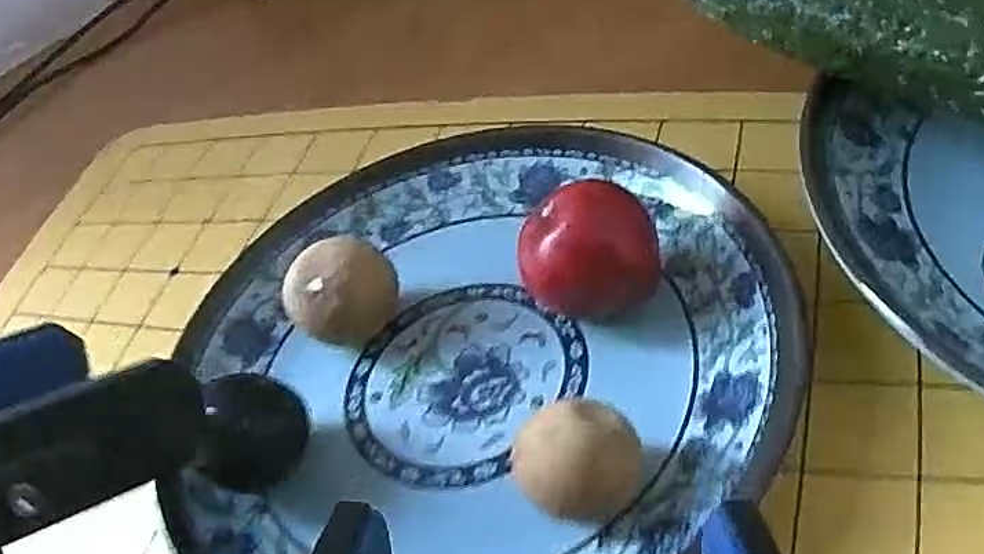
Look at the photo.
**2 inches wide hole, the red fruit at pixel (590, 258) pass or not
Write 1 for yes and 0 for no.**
1

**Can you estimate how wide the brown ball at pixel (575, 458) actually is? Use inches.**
0.9 inches

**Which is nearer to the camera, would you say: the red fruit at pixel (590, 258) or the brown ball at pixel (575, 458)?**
The brown ball

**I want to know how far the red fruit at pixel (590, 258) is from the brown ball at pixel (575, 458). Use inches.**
1.8 inches

